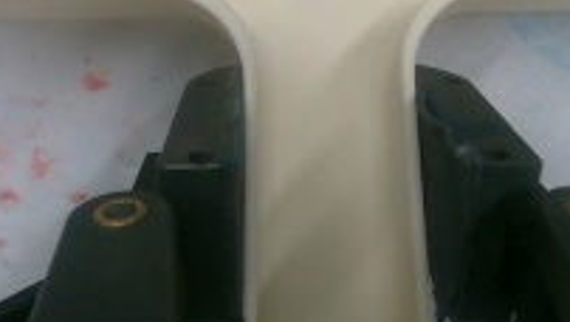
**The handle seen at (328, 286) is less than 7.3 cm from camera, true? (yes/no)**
No.

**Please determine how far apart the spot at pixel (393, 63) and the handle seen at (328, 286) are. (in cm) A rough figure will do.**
~4 cm.

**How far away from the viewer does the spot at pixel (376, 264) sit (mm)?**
~101 mm.

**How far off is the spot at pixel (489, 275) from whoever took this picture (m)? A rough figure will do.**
~0.08 m.

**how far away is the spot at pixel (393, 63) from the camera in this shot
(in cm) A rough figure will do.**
~10 cm.

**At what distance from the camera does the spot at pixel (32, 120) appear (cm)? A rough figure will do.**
~11 cm.

